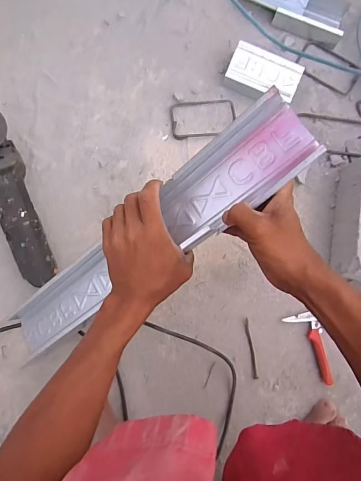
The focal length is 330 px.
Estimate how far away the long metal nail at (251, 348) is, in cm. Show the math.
Edges: (246, 317), (256, 379)
True size: about 10.5 cm
Size in pixels = sqrt((256 - 246)^2 + (379 - 317)^2) = 63 px
Depth = focal length * true size / size in pixels = 330 * 10.5 / 63 = 55.0 cm
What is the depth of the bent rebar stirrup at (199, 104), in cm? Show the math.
Edges: (170, 122), (236, 114)
True size: about 11.9 cm
Size in pixels = sqrt((236 - 170)^2 + (122 - 114)^2) = 66 px
Depth = focal length * true size / size in pixels = 330 * 11.9 / 66 = 59.5 cm
